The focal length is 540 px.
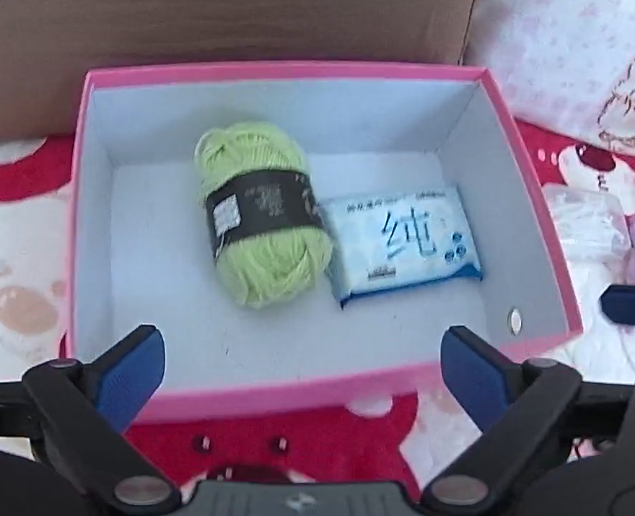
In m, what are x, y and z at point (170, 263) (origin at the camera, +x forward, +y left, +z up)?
(0.382, 0.106, -0.005)

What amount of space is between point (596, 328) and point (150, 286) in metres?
0.363

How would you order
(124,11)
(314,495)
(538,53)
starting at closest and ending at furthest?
(314,495) → (124,11) → (538,53)

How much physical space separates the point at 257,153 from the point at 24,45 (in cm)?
18.7

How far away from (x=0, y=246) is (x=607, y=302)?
39.7cm

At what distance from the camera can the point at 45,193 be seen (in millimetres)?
386

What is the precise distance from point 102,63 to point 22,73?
2.48 inches

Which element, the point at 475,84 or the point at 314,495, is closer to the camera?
the point at 314,495

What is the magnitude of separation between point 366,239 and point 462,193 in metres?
0.098

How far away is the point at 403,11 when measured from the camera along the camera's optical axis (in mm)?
353

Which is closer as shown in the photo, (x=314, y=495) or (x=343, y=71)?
(x=314, y=495)

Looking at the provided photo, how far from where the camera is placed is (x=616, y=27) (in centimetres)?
38.9

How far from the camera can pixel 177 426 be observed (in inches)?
13.14

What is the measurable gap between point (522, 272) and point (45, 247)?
0.347 m

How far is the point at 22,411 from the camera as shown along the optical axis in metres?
0.086

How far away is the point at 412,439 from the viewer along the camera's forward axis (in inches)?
14.23

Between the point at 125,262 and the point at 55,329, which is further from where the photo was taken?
the point at 125,262

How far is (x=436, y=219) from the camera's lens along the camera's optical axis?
1.350ft

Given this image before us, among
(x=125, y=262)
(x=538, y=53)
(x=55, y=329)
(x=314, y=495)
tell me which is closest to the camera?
(x=314, y=495)

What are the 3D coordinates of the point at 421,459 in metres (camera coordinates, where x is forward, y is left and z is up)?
(0.355, -0.073, -0.142)

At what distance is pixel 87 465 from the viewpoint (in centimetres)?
6.6

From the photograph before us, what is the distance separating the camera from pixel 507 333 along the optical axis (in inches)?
14.89

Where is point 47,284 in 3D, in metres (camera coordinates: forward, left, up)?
(0.359, 0.196, -0.023)
